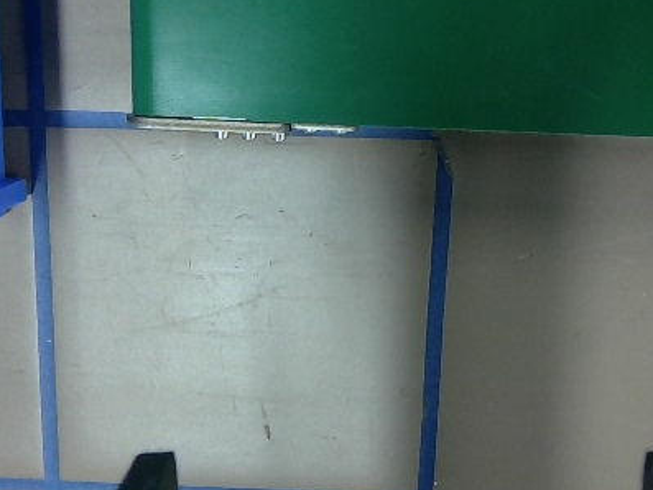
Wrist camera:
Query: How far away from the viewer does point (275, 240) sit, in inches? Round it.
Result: about 18 in
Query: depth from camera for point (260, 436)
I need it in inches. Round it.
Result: about 20 in
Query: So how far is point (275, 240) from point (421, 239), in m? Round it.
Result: about 0.09 m
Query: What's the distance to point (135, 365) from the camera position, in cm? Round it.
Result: about 49 cm
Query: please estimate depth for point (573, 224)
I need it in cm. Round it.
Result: about 45 cm
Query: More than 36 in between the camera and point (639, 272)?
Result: no
